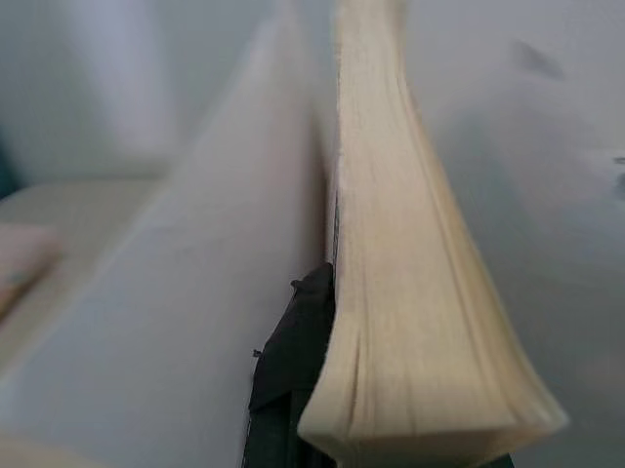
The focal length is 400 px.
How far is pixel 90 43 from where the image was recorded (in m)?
0.823

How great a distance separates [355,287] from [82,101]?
0.997 metres

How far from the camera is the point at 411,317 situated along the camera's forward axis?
0.210 ft

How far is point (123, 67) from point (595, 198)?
3.182ft

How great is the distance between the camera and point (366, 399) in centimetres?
6.1

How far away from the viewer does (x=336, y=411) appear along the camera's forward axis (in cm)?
6.3

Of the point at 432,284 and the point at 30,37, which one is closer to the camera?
the point at 432,284

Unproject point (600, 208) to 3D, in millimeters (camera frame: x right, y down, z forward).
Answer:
(510, -34, 694)

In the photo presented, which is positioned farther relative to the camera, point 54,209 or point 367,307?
point 54,209

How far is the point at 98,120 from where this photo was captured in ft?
2.904

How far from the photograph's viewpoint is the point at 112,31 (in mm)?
810

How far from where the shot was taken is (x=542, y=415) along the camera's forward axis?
2.74 inches

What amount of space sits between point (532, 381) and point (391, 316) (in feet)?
0.102

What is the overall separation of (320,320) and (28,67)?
1054mm

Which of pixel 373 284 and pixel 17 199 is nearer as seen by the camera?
pixel 373 284

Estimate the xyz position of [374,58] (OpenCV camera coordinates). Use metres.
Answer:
(0.017, -0.046, 0.108)

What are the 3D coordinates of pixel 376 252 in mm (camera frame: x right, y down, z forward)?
(11, 4, 69)

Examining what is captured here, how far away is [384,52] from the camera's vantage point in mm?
110

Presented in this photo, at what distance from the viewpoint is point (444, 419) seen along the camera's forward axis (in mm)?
62

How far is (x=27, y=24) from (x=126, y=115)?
9.90 inches

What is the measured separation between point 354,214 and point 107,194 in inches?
36.08
